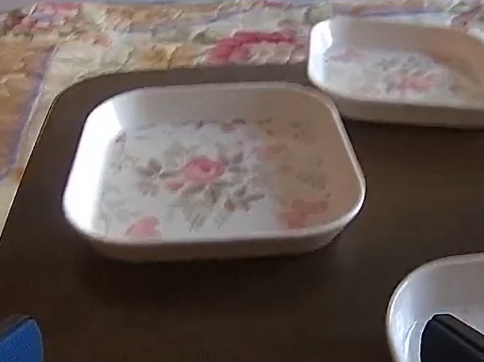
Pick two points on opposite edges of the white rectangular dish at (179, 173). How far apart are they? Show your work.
Physical span ≈ 15.2 cm
Edge pixels: (69, 176), (358, 166)
Span in the image = sqrt((358 - 69)^2 + (176 - 166)^2) = 289 px
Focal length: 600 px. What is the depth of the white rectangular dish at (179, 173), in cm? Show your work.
Distance = focal length * physical span / span in the image = 600 * 15.2 / 289 = 31.6 cm
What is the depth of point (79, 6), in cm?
132.9
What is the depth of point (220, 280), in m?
0.27
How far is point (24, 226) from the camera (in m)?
0.31
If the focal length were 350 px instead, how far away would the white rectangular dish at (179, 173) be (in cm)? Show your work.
Distance = focal length * physical span / span in the image = 350 * 15.2 / 289 = 18.4 cm
